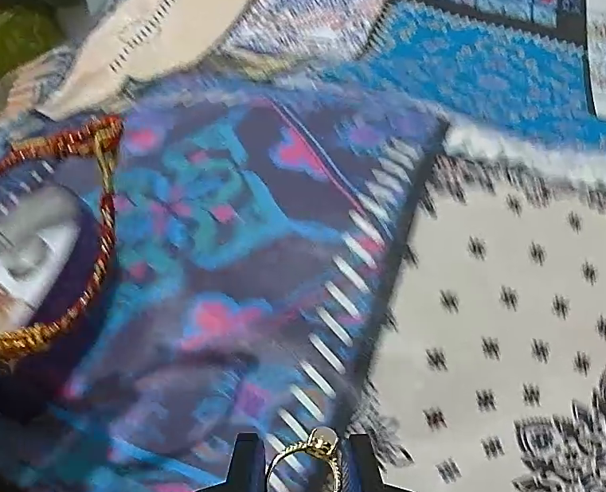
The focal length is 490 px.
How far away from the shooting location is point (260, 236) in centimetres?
19.8

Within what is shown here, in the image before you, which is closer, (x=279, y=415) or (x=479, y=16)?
(x=279, y=415)

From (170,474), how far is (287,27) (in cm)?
49.1

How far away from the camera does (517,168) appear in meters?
0.211

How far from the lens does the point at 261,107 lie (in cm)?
26.3

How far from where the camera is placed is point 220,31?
0.547 m

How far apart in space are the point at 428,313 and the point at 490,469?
6.0cm

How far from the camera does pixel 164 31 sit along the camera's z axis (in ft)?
1.802

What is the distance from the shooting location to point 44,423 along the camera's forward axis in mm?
164

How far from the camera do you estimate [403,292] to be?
0.582 ft

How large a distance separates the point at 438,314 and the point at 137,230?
0.138 metres

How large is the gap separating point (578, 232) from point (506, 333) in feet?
0.181

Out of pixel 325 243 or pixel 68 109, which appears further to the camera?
pixel 68 109

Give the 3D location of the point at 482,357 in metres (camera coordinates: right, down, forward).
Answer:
(0.063, 0.038, 0.161)

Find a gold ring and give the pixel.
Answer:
(305, 477)

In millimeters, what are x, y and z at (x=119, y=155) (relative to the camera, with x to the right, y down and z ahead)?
(-101, -53, 259)

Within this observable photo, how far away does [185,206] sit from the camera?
0.218 meters

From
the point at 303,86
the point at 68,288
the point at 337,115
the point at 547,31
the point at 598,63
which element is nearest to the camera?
the point at 68,288
